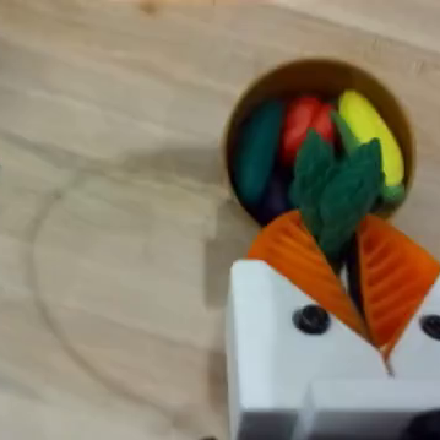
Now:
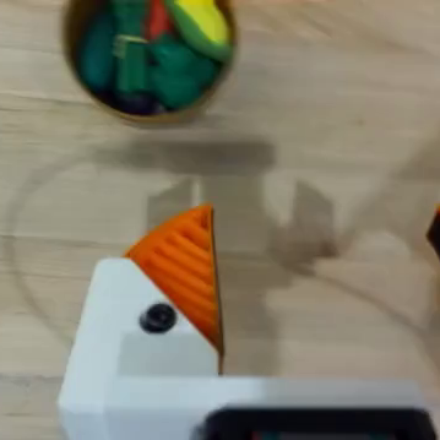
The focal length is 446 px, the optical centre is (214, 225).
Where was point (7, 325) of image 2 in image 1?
[85, 412]
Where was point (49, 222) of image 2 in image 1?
[150, 311]
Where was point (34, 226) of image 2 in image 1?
[134, 311]
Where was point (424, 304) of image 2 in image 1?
out of view
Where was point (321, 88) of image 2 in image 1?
out of view
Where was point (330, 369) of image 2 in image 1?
out of view
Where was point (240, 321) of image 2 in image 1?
out of view
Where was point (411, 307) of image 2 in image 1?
out of view
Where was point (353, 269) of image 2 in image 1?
out of view
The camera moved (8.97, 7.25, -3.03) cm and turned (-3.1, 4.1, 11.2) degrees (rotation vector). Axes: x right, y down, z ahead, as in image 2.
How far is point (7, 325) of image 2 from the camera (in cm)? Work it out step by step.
Same point in image 1: (85, 412)
Lens distortion: small
With the camera's turn undone = (85, 412) rotated by (3.1, -4.1, -11.2) degrees = (90, 412)
Disparity in y = 412 - 325 = 87 px
Pixels from centre = 412 - 225 = 187 px
Depth = (focal length * move down - pixels from centre * move ahead) / disparity = (446 * 7.25 - 187 * (-3.03)) / 87 = (3233.5 - (-566.61)) / 87 = 3800.11 / 87 = 43.7 cm
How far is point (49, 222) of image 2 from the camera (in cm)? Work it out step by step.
Same point in image 1: (150, 311)
Lens distortion: small
With the camera's turn undone = (150, 311) rotated by (3.1, -4.1, -11.2) degrees = (134, 301)
Disparity in x = 134 - 49 = 85 px
Pixels from centre = 134 - 214 = -80 px
Depth = (focal length * move right - pixels from centre * move ahead) / disparity = (446 * 8.97 - (-80) * (-3.03)) / 85 = (4000.62 - 242.4) / 85 = 3758.22 / 85 = 44.2 cm
